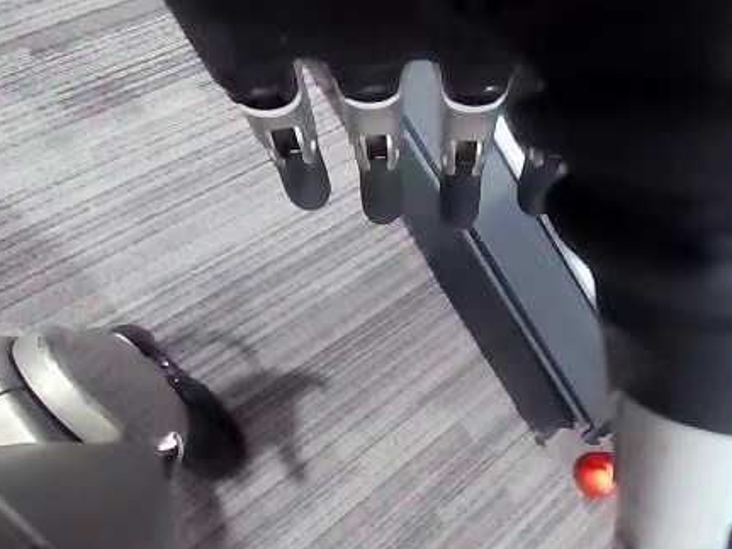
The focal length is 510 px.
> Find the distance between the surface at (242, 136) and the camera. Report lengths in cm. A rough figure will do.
66
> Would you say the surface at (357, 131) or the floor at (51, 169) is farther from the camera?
floor at (51, 169)
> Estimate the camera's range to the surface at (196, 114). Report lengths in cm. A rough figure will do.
65
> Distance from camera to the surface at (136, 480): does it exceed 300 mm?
Nope
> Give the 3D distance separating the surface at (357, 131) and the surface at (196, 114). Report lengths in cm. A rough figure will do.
55
